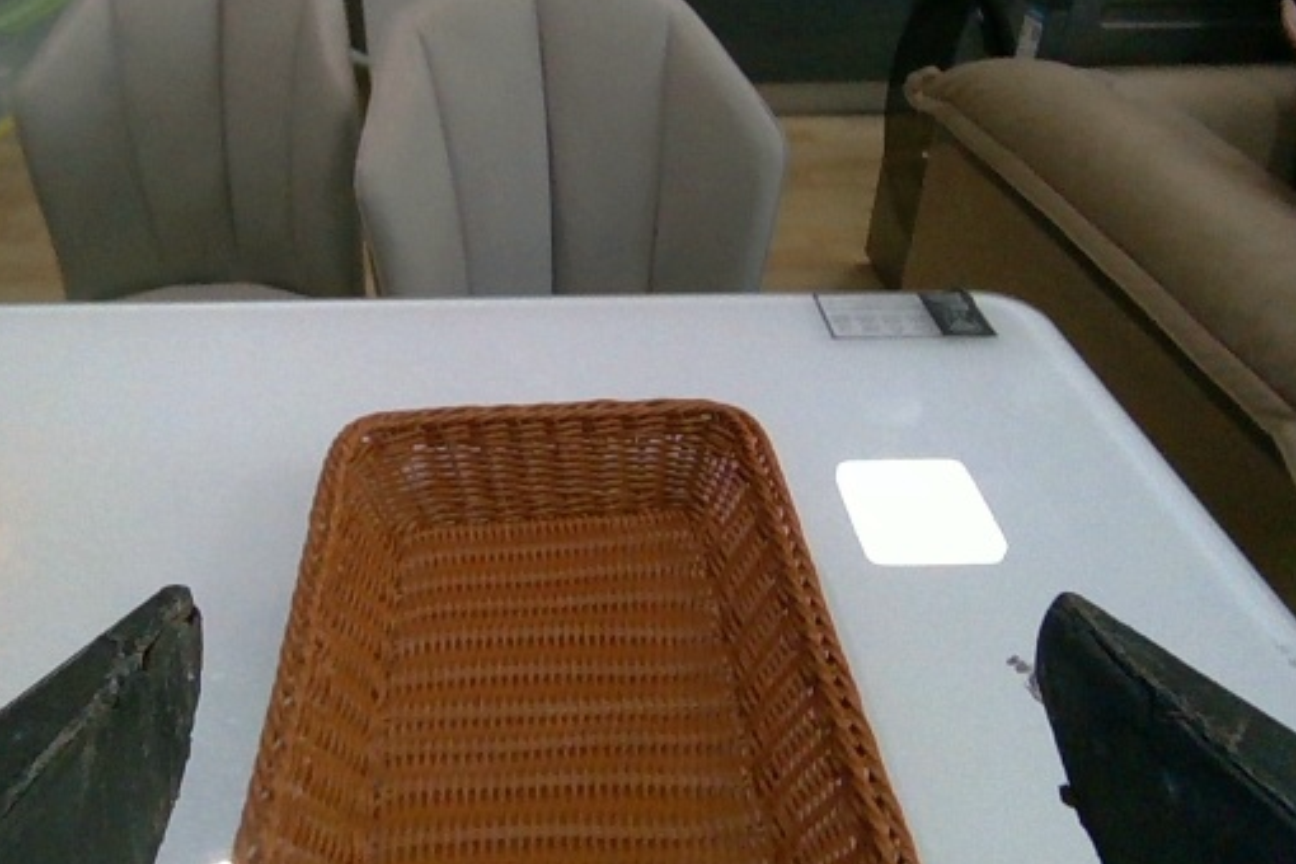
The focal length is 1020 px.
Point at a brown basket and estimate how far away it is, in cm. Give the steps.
Pixel: (567, 748)
Opposite edges: (273, 696), (857, 696)
Span in pixels = 857 - 273 = 584 px
Real span ~ 24.0 cm
Depth = focal length * real span / span in pixels = 1020 * 24.0 / 584 = 41.9 cm
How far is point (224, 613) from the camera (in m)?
0.551
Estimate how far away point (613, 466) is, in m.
0.588
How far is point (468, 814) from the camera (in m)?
0.436
